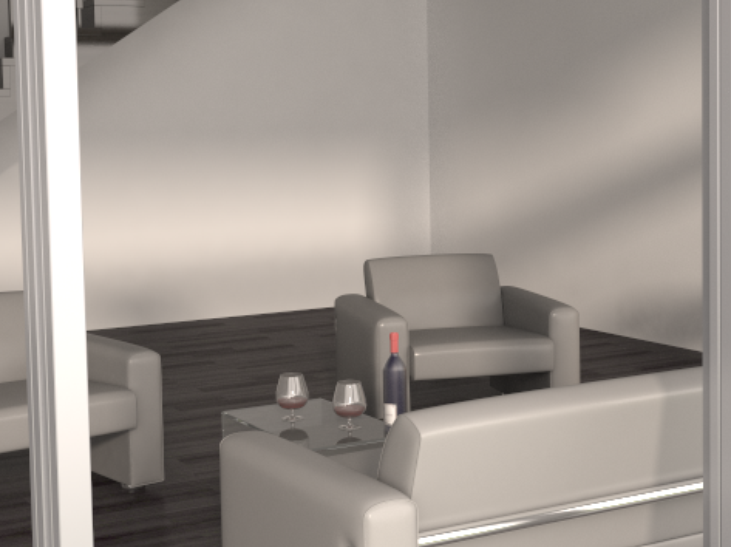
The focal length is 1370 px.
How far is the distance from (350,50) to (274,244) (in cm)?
154

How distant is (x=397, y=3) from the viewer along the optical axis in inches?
400

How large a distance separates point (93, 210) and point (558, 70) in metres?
3.23

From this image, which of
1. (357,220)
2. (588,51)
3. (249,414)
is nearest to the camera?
(249,414)

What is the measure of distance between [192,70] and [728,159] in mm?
6814

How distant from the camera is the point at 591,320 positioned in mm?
8821

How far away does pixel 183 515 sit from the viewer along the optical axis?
4901 mm

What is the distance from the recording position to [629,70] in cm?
830

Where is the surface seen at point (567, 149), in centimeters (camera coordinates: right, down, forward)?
(132, -81, 890)

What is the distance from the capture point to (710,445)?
3122 mm

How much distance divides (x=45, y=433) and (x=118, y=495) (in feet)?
9.79

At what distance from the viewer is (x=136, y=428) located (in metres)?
5.14

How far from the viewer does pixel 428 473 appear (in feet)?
10.4

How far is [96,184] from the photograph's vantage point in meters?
9.16

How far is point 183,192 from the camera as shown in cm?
946

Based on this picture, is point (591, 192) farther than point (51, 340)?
Yes

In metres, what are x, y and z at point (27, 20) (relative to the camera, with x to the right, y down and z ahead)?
(-0.55, -0.41, 2.21)

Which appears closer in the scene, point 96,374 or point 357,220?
point 96,374

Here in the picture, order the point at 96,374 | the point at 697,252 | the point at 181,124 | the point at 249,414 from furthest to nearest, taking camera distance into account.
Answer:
the point at 181,124 → the point at 697,252 → the point at 96,374 → the point at 249,414

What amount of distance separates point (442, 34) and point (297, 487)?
717 centimetres

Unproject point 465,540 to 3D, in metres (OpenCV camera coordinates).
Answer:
(0.24, 0.63, 3.27)

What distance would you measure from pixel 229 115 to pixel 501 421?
6632 mm
